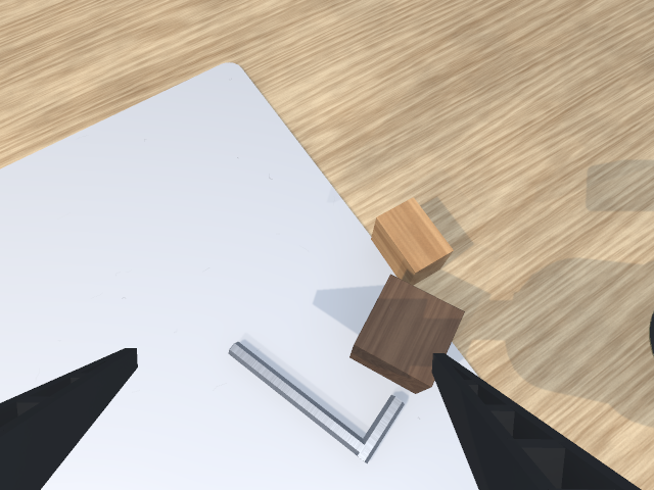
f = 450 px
tool tip to the cube at pixel <406, 335>, distance please
Give it in mm. Answer in a sentence.

From the end effector fingertips to the cube at pixel <406, 335> it is 78 millimetres.

Operator question: how far should I jog the arm left/right and up/down to center on the hex key (mm)? Answer in a sentence.

Relative to where the gripper currently aims, the hex key lies 8 millimetres to the right and 56 millimetres down.

pointing at the spot at <34, 198>: required horizontal and vertical move
Give it in mm. Answer in a sentence.

You point straight at the spot at <34, 198> after moving 167 millimetres to the left and 45 millimetres up.

how much do i slide the jaws over and up or down so they're lined up on the block at pixel <410, 242>
Give it in mm. Answer in a sentence.

The lateral and vertical move bringing the gripper in line with the block at pixel <410, 242> is 56 millimetres to the right and 25 millimetres up.

how far is the spot at <33, 261> away from the gripper tips
Give it in mm. Answer in a sentence.

From the fingertips, the distance to the spot at <33, 261> comes to 195 millimetres.

How far left or right of the fingertips is the spot at <278, 365> (mm)? Answer in a sentence.

Taken left-right from the claw, the spot at <278, 365> is located 13 millimetres to the left.

Which vertical way does the arm shift, in its camera's picture, to aim straight at the spot at <278, 365>? Answer in a sentence.

To point straight at the spot at <278, 365>, the robot's hand shifts in its camera picture down.

